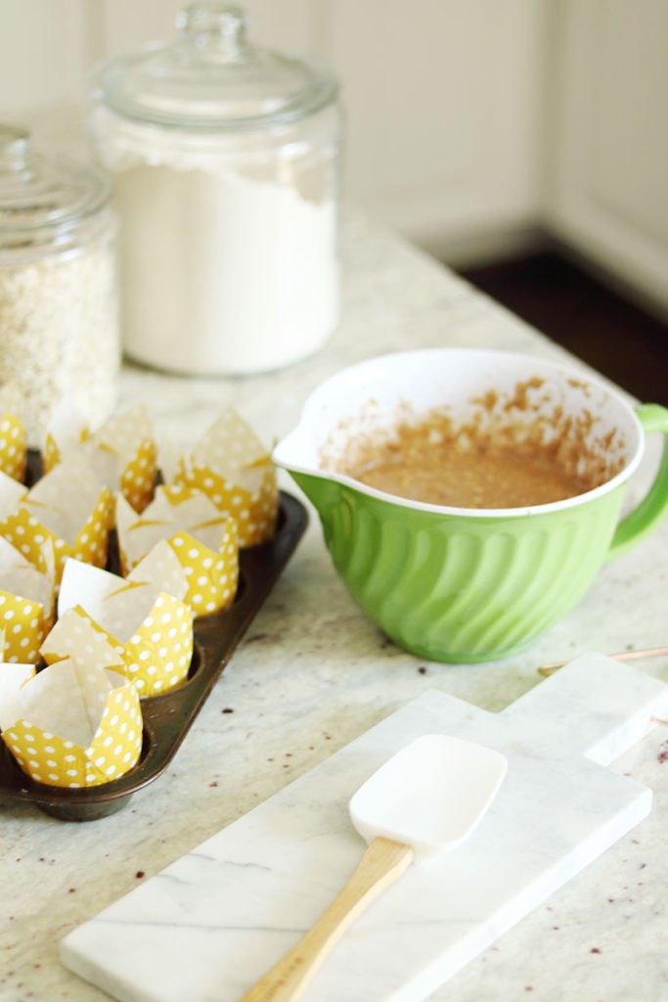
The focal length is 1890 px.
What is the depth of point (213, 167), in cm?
126.8
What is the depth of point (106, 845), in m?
0.94
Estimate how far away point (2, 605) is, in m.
0.97
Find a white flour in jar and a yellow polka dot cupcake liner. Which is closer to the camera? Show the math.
White flour in jar: at (222, 269), depth ≈ 130.2 cm
Yellow polka dot cupcake liner: at (129, 620), depth ≈ 99.9 cm
Depths: 99.9 < 130.2
Closer to the camera: yellow polka dot cupcake liner
